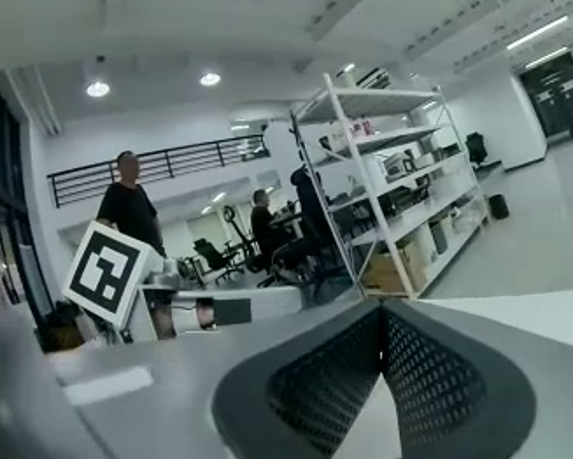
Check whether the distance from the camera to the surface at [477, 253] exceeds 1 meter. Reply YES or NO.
YES
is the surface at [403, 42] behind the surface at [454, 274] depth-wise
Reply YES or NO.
YES
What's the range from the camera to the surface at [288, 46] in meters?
2.05 meters
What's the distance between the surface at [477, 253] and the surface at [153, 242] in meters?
2.55 meters
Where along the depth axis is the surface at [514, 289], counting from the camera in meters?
1.20 meters
